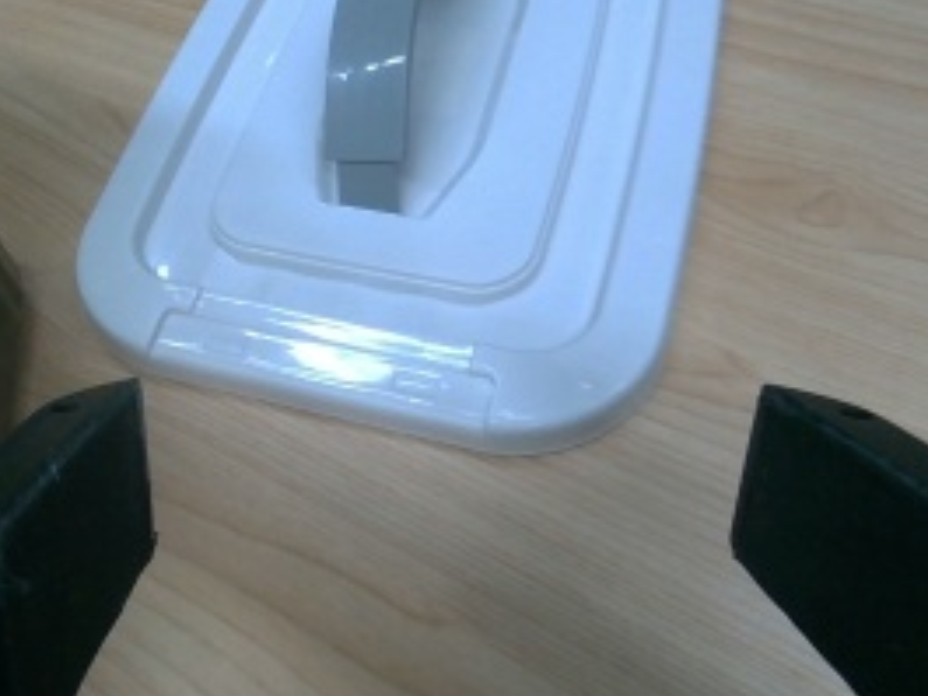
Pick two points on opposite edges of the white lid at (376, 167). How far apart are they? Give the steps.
Actual size: about 17.0 cm
Edges: (141, 122), (685, 227)
Size in the image = sqrt((685 - 141)^2 + (227 - 122)^2) = 554 px
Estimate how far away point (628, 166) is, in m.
0.217
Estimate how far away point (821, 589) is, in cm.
8.5
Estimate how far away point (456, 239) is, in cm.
21.2
